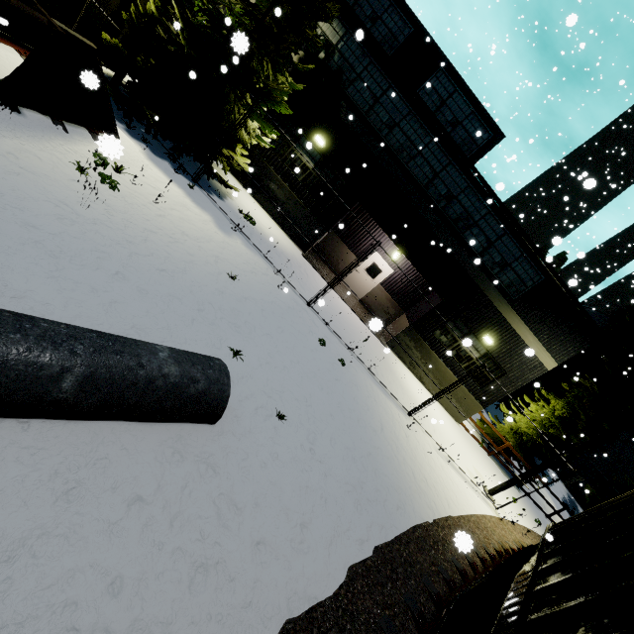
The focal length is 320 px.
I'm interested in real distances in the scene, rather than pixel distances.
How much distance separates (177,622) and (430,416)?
12.5 metres

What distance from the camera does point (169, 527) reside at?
124 inches

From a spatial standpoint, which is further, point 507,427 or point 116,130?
point 507,427

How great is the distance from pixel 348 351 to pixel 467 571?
6282 millimetres

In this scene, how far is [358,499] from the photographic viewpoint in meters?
5.79

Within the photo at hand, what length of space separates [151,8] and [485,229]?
14.2m

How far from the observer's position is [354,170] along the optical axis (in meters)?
13.8

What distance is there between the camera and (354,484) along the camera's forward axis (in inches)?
236

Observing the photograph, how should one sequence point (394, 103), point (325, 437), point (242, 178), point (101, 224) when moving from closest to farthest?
point (101, 224) < point (325, 437) < point (394, 103) < point (242, 178)

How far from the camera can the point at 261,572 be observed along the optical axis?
3541 millimetres

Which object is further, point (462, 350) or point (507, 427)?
point (507, 427)

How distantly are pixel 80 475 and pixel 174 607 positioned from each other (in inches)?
55.6

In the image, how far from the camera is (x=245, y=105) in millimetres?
11000

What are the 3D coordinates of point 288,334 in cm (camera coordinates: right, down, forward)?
(-72, 44, 811)

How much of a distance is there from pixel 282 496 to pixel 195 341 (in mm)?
2722

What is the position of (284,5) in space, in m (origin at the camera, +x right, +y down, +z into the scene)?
(-1.01, -9.74, 9.91)

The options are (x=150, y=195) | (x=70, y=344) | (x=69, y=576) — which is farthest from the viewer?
(x=150, y=195)

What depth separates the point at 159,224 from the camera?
6789 mm

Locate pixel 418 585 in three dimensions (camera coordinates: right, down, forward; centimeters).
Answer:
(171, 452, 532)

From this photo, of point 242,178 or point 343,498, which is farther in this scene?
point 242,178

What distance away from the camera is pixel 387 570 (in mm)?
5098

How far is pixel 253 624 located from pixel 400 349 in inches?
544

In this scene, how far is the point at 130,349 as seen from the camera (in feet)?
11.5
